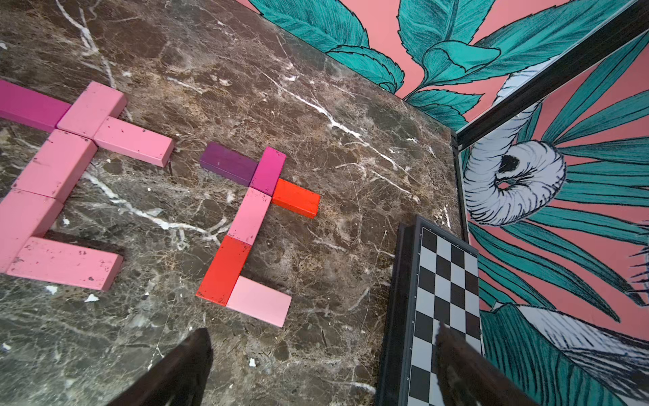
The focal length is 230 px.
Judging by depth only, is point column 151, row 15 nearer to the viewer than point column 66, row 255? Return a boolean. False
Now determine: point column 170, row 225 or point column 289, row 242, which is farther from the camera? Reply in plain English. That's point column 289, row 242.
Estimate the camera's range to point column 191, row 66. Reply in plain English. About 31.2 cm from the camera.
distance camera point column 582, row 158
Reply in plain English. That's 36.6 cm.
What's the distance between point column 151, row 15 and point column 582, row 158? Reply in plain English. Straight line: 67.8 cm.
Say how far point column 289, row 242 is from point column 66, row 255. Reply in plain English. About 19.6 cm.
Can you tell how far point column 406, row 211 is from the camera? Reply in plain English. Roughly 38.6 cm from the viewpoint.
